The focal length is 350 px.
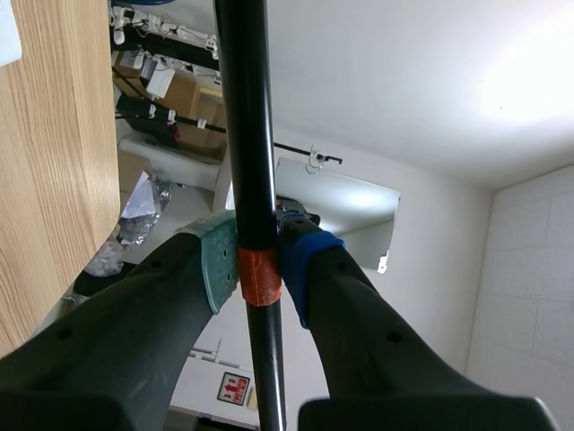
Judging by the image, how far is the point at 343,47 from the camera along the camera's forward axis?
1.550m

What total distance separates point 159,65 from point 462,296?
242.3 centimetres

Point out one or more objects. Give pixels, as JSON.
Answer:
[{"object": "thin black rod", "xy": [244, 135]}]

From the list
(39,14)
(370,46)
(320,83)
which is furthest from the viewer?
(320,83)

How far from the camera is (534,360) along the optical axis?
1876mm

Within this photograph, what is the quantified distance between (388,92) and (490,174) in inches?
42.17

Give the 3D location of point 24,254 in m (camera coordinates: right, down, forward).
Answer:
(-0.269, 0.041, 0.348)

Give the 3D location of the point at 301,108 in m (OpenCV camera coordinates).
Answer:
(0.057, -0.648, 2.160)

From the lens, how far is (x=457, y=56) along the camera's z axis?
1.410 m

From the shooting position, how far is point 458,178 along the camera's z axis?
2.536m

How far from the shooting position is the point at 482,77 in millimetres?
1495

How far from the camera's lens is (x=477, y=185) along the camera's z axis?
8.455 ft

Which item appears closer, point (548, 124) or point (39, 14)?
point (39, 14)

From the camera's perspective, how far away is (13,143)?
11.55 inches

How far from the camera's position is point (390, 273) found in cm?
245.5

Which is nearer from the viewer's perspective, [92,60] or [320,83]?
[92,60]

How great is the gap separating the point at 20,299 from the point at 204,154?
2021mm

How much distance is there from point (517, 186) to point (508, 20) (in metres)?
1.471
